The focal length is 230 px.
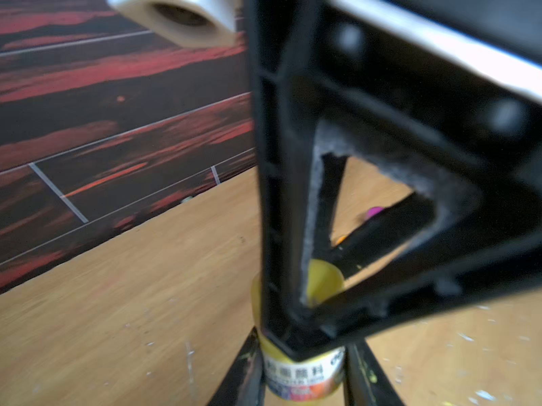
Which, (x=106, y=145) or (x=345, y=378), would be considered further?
(x=106, y=145)

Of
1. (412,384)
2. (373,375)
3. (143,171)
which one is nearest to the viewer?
(373,375)

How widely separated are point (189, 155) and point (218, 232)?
16.1 cm

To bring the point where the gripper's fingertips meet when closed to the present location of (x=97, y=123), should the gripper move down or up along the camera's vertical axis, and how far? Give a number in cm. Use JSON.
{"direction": "up", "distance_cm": 15.9}

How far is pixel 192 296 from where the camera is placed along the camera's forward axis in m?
0.309

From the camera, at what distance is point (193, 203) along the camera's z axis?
46.9cm

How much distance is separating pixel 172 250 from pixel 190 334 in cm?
14.4

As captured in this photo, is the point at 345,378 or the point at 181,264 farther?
the point at 181,264

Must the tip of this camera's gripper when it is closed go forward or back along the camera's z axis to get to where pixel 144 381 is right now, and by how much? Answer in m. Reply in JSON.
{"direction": "forward", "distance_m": 0.152}

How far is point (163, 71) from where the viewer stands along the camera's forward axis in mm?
378

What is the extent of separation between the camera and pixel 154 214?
47.2 cm

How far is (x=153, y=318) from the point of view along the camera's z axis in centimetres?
29.8

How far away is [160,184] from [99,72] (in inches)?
6.95

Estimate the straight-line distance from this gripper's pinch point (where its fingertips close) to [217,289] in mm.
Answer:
235

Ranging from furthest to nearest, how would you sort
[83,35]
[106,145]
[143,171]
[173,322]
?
[143,171], [106,145], [83,35], [173,322]

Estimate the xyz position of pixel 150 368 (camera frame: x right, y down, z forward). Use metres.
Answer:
(-0.123, 0.162, 0.254)

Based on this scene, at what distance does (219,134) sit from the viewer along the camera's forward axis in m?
0.469

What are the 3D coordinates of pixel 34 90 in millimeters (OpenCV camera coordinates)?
(-284, -129, 320)

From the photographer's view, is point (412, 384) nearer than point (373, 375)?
No

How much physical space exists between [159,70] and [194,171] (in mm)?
168

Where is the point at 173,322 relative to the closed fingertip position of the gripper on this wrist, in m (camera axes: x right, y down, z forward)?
(-0.127, 0.083, 0.194)

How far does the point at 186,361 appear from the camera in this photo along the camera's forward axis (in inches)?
9.86

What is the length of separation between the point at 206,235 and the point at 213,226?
2.0 cm

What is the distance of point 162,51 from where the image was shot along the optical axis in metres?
0.367

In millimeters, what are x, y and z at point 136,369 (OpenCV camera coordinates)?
(-139, 164, 258)

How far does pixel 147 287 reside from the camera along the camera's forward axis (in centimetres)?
33.6

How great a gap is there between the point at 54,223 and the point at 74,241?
40 millimetres
